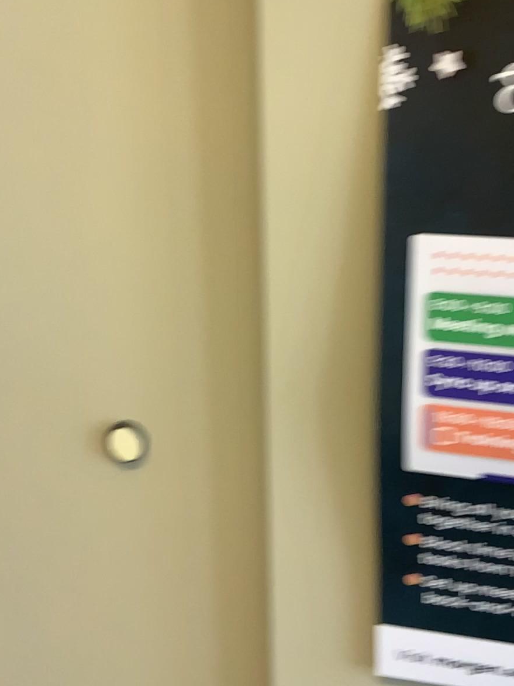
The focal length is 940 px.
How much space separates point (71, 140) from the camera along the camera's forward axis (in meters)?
0.53

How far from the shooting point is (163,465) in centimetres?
57

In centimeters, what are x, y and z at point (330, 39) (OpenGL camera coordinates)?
(3, 15, -44)

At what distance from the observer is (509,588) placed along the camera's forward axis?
1.59 feet

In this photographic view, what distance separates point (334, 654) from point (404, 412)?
0.52 feet

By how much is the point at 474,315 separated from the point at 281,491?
15 cm

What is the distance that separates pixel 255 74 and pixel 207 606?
0.32m

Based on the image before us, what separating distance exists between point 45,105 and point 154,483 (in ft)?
0.76

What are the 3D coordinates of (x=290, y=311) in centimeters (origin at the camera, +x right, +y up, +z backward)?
(2, 2, -50)

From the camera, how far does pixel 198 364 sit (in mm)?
527

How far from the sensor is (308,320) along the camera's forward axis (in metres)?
0.50

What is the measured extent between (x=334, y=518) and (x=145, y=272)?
0.17 meters

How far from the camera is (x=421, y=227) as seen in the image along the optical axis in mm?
446

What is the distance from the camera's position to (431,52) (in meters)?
0.42

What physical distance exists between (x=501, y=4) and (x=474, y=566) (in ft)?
0.91

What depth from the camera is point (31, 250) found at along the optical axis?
1.83 ft

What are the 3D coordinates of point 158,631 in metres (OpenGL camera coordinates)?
(-0.06, -0.18, -0.61)

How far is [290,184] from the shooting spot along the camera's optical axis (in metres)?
0.48
